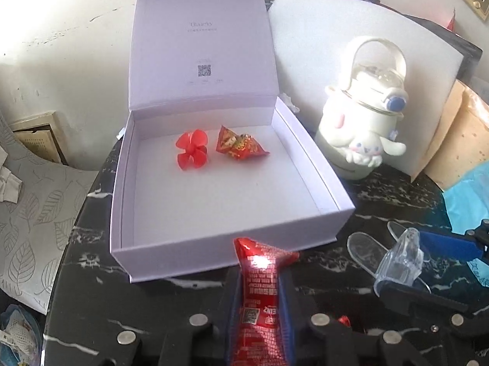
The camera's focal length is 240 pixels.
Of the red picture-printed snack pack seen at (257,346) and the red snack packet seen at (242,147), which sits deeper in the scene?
the red snack packet
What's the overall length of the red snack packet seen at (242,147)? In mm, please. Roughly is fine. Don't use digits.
sixty-eight millimetres
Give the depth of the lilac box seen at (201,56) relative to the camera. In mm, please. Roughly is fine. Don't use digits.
two hundred ninety millimetres
